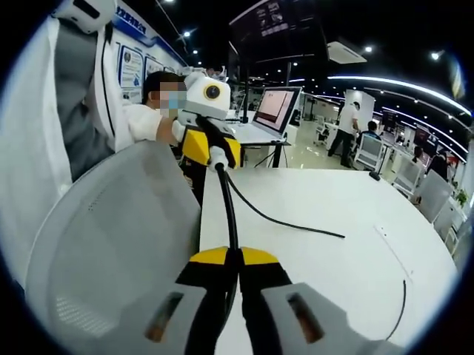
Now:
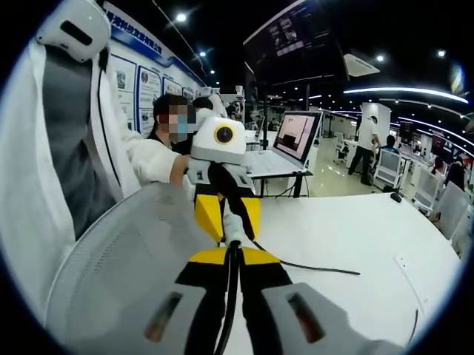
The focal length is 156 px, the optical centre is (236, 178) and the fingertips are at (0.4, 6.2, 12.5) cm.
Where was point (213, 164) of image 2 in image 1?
[200, 117]
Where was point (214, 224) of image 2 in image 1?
[202, 148]
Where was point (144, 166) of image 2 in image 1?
[133, 125]
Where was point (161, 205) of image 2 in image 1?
[148, 161]
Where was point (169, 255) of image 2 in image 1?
[156, 207]
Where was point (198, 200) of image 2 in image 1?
[187, 134]
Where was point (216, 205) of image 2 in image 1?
[204, 138]
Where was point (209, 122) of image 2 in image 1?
[199, 81]
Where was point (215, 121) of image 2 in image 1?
[205, 80]
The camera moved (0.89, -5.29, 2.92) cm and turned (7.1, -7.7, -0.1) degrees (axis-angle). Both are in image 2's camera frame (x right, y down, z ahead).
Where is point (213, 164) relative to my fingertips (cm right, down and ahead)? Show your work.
Match in image 1: (200, 117)
Lens distortion: too large to triangulate
Estimated depth ≈ 22.7 cm
Right of the camera = (x - centre x) × depth / focal length = (213 - 236) × 22.7 / 156 = -3.3 cm
Down from the camera = (y - centre y) × depth / focal length = (164 - 178) × 22.7 / 156 = -2.0 cm
From the fingertips = (right, down, depth) - fingertips = (-3.3, -2.0, 22.7) - (0.4, 6.2, 12.5) = (-3.7, -8.2, 10.2) cm
Between the fingers? no
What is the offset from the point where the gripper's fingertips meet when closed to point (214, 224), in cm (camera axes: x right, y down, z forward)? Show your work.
Match in image 1: (202, 148)
Lens distortion: small
Without the rotation = (202, 148) rotated by (-7.1, 7.7, 0.1) degrees = (224, 168)
Disparity in y = 168 - 224 = -56 px
Pixels from centre = 168 - 178 = -10 px
Depth = (focal length × move down - pixels from centre × move ahead) / disparity = (156 × (-5.29) - (-10) × 2.92) / (-56) = (-825.24 - (-29.2)) / (-56) = -796.04 / (-56) = 14.2 cm
Right of the camera ≈ -2.1 cm
Down from the camera ≈ 4.4 cm
From the fingertips = (right, down, depth) - fingertips = (-2.1, 4.4, 14.2) - (0.4, 6.2, 12.5) = (-2.5, -1.8, 1.7) cm
Between the fingers? no
